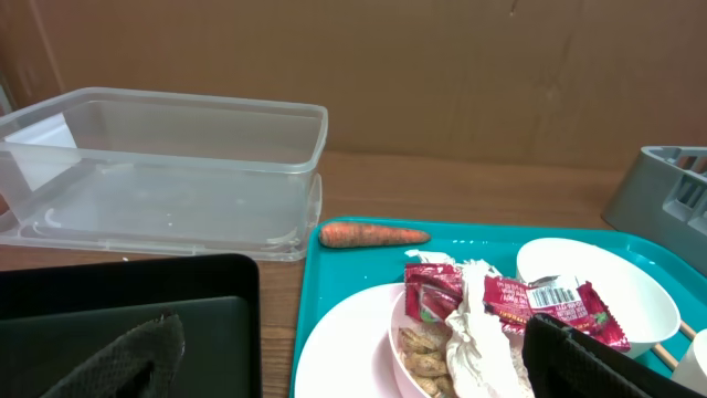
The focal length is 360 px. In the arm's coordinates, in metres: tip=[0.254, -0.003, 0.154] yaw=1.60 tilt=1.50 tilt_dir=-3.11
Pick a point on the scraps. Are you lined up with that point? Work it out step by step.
Scraps: pixel (421, 353)
Spot straight below the gripper: below the image
Offset right in the image ~ 0.061 m
Offset up in the image ~ 0.098 m
Image right, in the arm's axes = (cos(yaw), sin(yaw)) = (cos(1.60), sin(1.60)) = (-0.029, 1.000)
Image up, in the arm's axes = (-sin(yaw), cos(yaw)) = (-1.000, -0.029)
Move = offset right * image right + offset up * image up = 0.061 * (-0.029, 1.000) + 0.098 * (-1.000, -0.029) = (-0.100, 0.058) m
Goal = tip + move = (0.254, -0.003) + (-0.100, 0.058) = (0.154, 0.055) m
Distance to move = sqrt((-0.100)**2 + 0.058**2) = 0.116 m
Lined up (within 0.02 m)? 0.116 >= 0.02, so no
